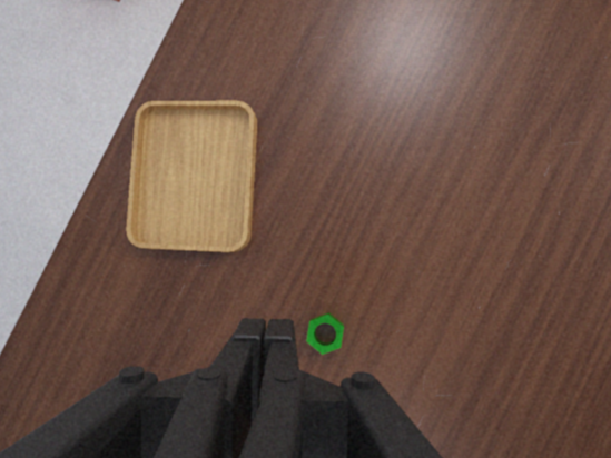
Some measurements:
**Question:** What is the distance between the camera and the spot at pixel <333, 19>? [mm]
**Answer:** Approximately 408 mm

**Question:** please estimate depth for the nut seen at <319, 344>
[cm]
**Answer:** Approximately 36.2 cm

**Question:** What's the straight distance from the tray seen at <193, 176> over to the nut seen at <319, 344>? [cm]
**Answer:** Approximately 21.0 cm

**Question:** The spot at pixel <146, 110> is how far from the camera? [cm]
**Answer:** Approximately 41.0 cm

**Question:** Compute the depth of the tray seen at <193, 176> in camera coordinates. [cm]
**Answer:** Approximately 40.5 cm

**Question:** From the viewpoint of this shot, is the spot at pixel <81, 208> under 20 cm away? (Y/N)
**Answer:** N

